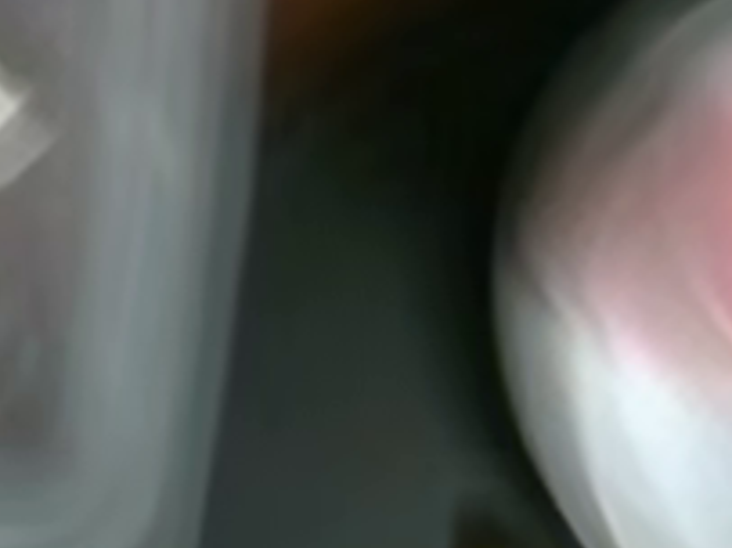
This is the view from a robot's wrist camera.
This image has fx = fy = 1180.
Measure the straight-line distance from the spot at column 517, row 91 to the spot at column 557, row 376. Answer in centimetres. Use a full sentence. The vector from the spot at column 517, row 91 to the spot at column 557, row 376 has a length of 7.1 cm.
How far back from the lens is the spot at column 589, row 192, in centimetres? Use a full sentence. The camera is separated from the spot at column 589, row 192 by 30.8 cm.
What's the length of the vector from the spot at column 499, row 290 to the spot at column 113, row 77, in centimetres? Use a full sentence. From the spot at column 499, row 290 to the spot at column 113, row 77 it is 10.9 cm.
depth of the spot at column 517, row 91
Answer in centimetres. Use a full sentence. The photo places the spot at column 517, row 91 at a depth of 31.2 cm.
Roughly how far is the spot at column 614, row 358 from the spot at column 506, row 228 in the actual scene, in centimetres? Use a full sentence. The actual distance between the spot at column 614, row 358 and the spot at column 506, row 228 is close to 3.9 cm.
What depth does the camera see the spot at column 614, row 358 at, in centimetres? Use a full sentence. In camera coordinates, the spot at column 614, row 358 has a depth of 30.6 cm.
Guess how far the spot at column 506, row 228 is from the lens. Answer in centimetres. Use a full sentence. The camera sees the spot at column 506, row 228 at a depth of 30.9 cm.
